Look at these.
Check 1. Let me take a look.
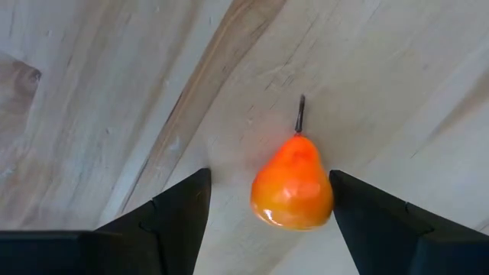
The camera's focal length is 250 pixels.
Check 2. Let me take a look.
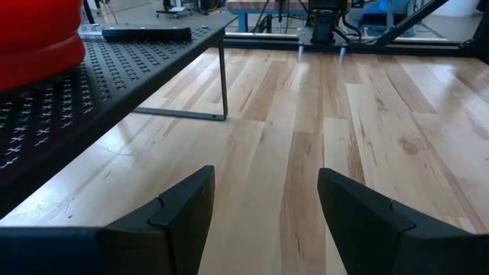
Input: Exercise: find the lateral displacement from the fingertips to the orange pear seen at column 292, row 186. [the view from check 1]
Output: Right 0.006 m.
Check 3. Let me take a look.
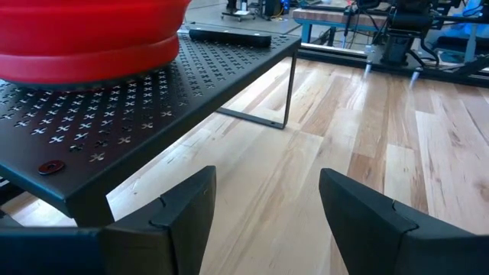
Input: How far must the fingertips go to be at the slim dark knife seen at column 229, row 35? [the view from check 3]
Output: 0.247 m.
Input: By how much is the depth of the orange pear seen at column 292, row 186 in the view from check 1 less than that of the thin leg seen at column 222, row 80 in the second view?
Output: 0.277 m.
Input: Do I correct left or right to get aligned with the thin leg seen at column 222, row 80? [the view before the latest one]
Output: Left.
